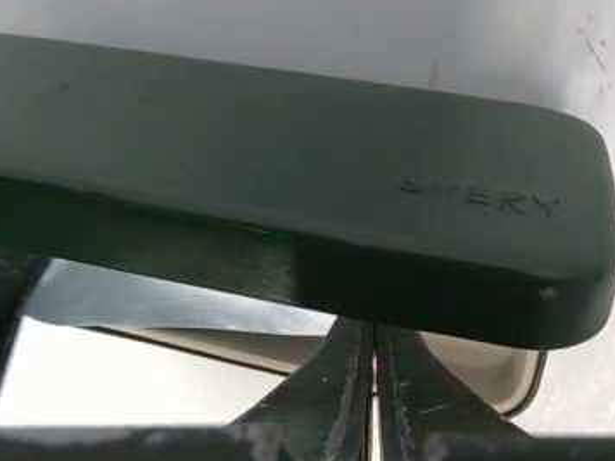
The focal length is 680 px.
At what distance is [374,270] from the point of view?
3.87 inches

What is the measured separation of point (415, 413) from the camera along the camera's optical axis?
0.083 metres

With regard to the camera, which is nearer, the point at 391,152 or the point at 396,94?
the point at 391,152

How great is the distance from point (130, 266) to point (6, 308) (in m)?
0.079

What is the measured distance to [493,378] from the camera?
18.0 centimetres

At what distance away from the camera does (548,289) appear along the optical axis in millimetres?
92

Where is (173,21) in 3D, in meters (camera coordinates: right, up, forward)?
(-0.034, 0.054, 0.181)

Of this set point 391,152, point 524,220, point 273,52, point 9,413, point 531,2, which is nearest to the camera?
point 524,220

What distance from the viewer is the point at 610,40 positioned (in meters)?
0.148

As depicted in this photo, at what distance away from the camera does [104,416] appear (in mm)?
235

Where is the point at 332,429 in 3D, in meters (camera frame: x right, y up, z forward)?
(0.003, -0.023, 0.079)

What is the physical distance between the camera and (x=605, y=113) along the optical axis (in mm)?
153

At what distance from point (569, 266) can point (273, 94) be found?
3.07 inches

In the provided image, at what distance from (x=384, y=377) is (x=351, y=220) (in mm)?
24

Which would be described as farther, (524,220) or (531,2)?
(531,2)

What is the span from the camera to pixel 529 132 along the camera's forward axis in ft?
0.439

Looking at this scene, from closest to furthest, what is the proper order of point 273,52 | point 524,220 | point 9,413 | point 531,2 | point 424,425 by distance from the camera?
point 424,425, point 524,220, point 531,2, point 273,52, point 9,413

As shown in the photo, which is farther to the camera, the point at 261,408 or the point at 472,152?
the point at 472,152

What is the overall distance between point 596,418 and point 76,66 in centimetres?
15.9

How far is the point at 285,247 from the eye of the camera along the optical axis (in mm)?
101

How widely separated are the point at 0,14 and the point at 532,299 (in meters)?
0.171

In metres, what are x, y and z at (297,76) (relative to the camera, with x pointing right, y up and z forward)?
(-0.002, 0.035, 0.158)

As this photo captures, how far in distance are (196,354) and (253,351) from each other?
21 mm
